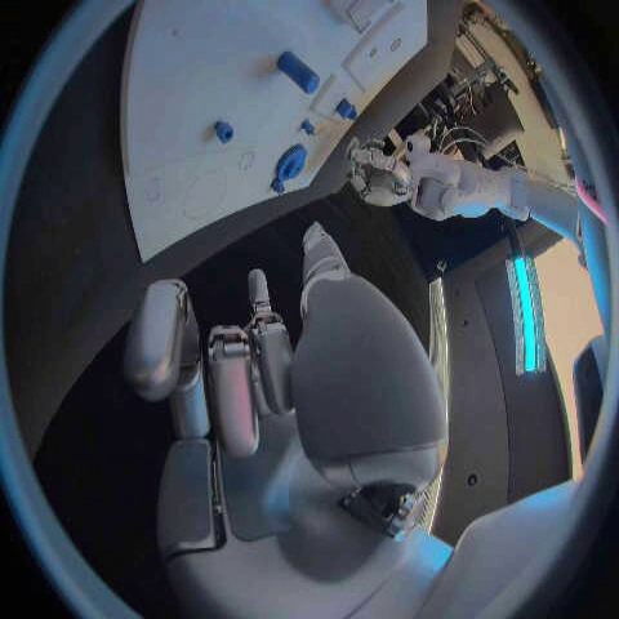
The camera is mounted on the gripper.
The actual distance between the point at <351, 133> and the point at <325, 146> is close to 0.09 meters.
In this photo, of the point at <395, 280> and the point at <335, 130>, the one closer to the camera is the point at <335, 130>.
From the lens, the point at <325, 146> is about 0.29 meters away.
